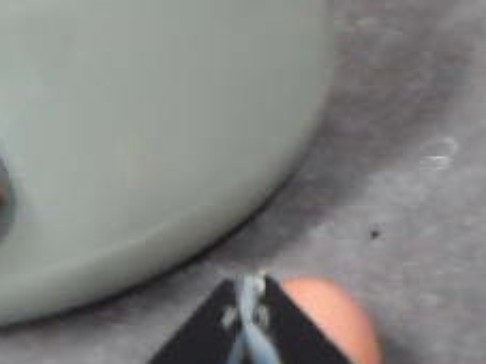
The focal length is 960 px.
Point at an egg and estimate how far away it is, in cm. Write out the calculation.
Location: (324, 300)
Opposite edges: (302, 276), (382, 362)
Size in the image = √((382 - 302)² + (362 - 276)²) = 117 px
Actual size ≈ 3.3 cm
Depth = focal length · actual size / size in the image = 960 · 3.3 / 117 = 27.1 cm
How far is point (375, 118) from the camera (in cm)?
40.9
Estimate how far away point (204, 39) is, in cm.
30.0
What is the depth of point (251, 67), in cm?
31.7
